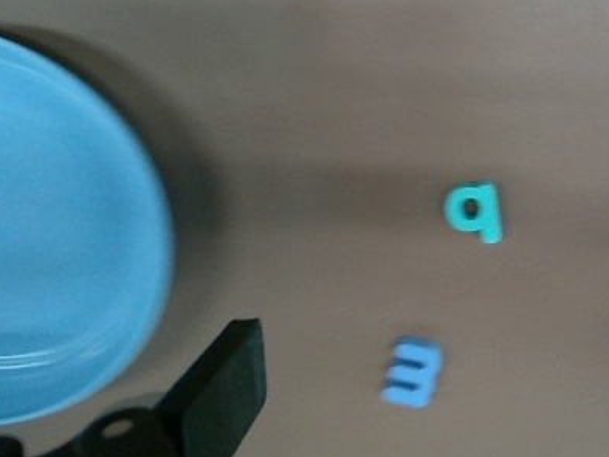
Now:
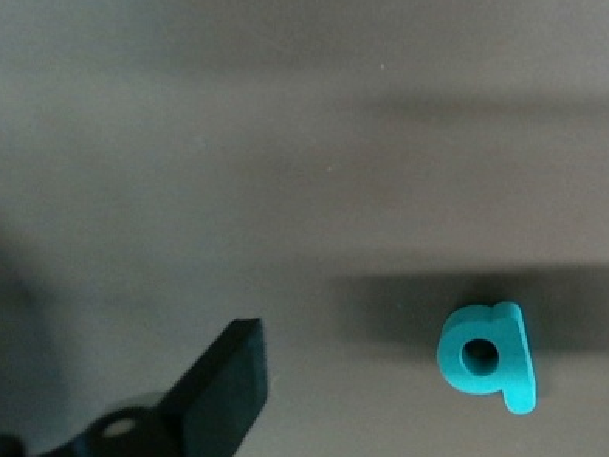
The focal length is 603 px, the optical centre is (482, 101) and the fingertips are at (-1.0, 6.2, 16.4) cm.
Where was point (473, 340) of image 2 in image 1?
[466, 198]
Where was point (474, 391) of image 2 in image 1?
[463, 228]
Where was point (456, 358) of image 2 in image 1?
[454, 208]
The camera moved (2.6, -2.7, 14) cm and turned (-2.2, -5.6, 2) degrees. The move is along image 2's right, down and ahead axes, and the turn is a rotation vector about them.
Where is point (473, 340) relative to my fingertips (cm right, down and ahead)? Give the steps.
In image 1: (466, 198)
Lens distortion: small
Without the rotation = (466, 198) rotated by (2.2, 5.6, -2) degrees = (528, 174)
Shift in y = 174 - 340 = -166 px
Pixels from centre = 174 - 101 = 73 px
Depth = (focal length * move down - pixels from centre * move ahead) / shift = (603 * (-2.7) - 73 * 14) / (-166) = (-1628.1 - 1022) / (-166) = -2650.1 / (-166) = 16.0 cm
Right of the camera = (x - centre x) * depth / focal length = (473 - 482) * 16.0 / 603 = -0.2 cm
Down from the camera = (y - centre y) * depth / focal length = (340 - 101) * 16.0 / 603 = 6.3 cm
From the fingertips = (right, down, depth) - fingertips = (-0.2, 6.3, 16.0) - (-1.0, 6.2, 16.4) = (0.8, 0.1, -0.4) cm
Would closing now pinch that exact spot? yes
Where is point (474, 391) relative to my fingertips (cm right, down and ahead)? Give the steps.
In image 1: (463, 228)
Lens distortion: small
Without the rotation = (463, 228) rotated by (2.2, 5.6, -2) degrees = (526, 204)
Shift in y = 204 - 391 = -187 px
Pixels from centre = 204 - 101 = 103 px
Depth = (focal length * move down - pixels from centre * move ahead) / shift = (603 * (-2.7) - 103 * 14) / (-187) = (-1628.1 - 1442) / (-187) = -3070.1 / (-187) = 16.4 cm
Right of the camera = (x - centre x) * depth / focal length = (474 - 482) * 16.4 / 603 = -0.2 cm
Down from the camera = (y - centre y) * depth / focal length = (391 - 101) * 16.4 / 603 = 7.9 cm
From the fingertips = (right, down, depth) - fingertips = (-0.2, 7.9, 16.4) - (-1.0, 6.2, 16.4) = (0.8, 1.7, 0.0) cm
Would closing now pinch that exact spot? maybe
